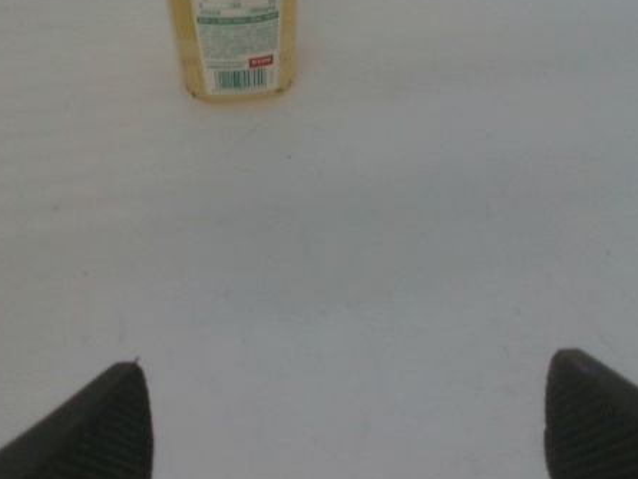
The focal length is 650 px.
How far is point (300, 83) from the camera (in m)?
0.357
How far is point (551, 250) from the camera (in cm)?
30.7
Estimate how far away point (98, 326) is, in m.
0.272
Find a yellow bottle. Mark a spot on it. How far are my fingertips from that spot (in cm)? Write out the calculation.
Where the fingertips would meet: pixel (353, 398), depth: about 11.9 cm
Yellow bottle: pixel (232, 39), depth: about 29.6 cm
Forward = object depth - fingertip depth = 29.6 - 11.9 = 17.7 cm
Right of the fingertips: about -4.9 cm
Down from the fingertips: about -12.1 cm
Straight-line distance = sqrt(forward^2 + right^2 + down^2) = sqrt(17.7^2 + (-4.9)^2 + (-12.1)^2) = 22.0 cm
